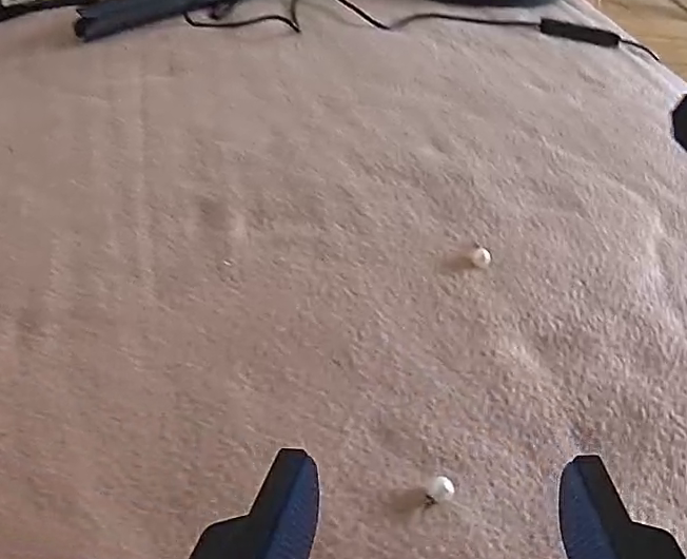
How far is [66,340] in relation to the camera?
0.809ft

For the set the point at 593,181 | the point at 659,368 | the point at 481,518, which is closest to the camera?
the point at 481,518

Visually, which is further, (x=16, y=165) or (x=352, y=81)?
(x=352, y=81)

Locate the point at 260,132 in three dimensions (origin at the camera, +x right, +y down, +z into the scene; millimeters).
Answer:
(-47, -81, 352)

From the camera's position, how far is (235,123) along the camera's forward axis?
356mm

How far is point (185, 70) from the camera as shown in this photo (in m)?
0.398

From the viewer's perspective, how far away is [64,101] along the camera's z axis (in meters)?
0.365

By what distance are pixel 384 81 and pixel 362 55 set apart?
0.122 feet

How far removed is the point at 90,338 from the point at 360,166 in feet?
0.536

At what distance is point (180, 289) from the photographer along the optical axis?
10.61 inches

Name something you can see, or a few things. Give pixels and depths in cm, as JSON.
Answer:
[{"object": "pearl", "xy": [438, 485], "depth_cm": 21.1}, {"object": "blanket", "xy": [326, 271], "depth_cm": 28.2}]

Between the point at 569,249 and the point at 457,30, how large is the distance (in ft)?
0.818

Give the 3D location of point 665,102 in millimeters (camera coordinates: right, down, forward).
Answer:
(236, -135, 430)

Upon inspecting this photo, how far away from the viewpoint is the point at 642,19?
1.433 meters

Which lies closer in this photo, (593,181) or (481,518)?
(481,518)

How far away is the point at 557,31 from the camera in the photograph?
488mm

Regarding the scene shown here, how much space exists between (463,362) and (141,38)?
12.95 inches

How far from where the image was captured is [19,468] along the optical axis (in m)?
0.205
